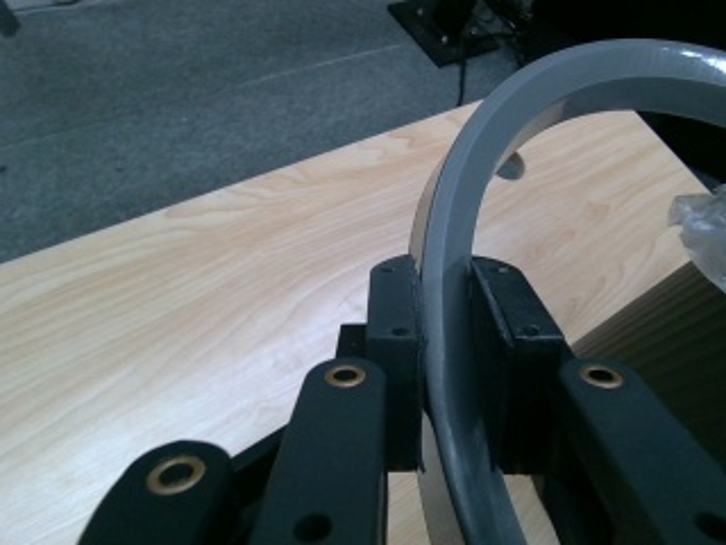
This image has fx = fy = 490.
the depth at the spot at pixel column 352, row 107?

1.419 m from the camera.

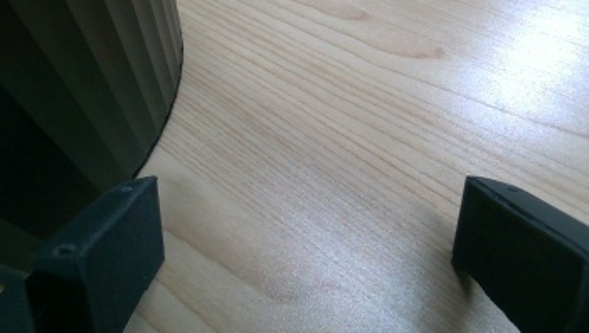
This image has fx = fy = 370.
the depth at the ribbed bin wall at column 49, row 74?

0.068 m from the camera.

